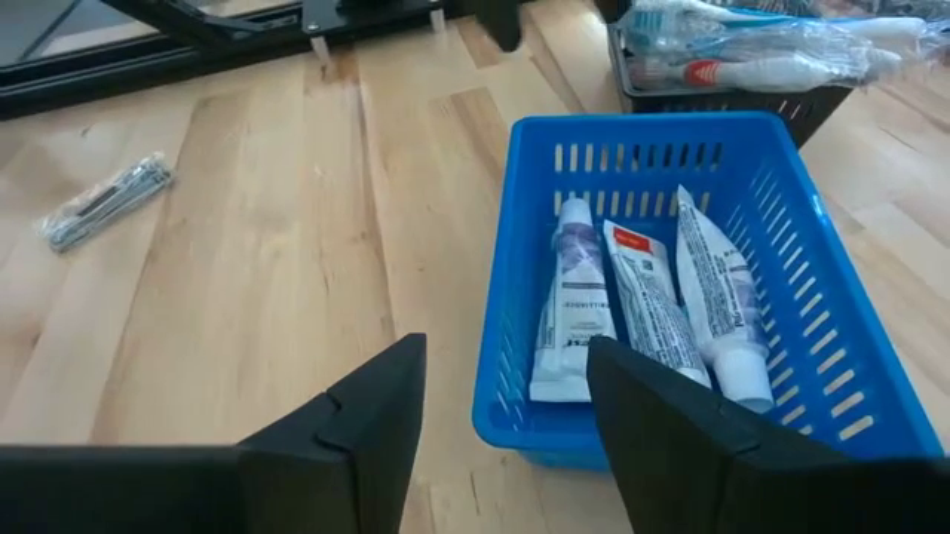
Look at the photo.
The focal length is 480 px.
the blue bin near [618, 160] depth along approach from fingertips (centimeters) = 13.6
the black basket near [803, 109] lateral offset from jaws (centimeters; positive means right) = 15.1
axial distance tip to the white travel toothpaste tube near [575, 313] (centimeters) = 8.3
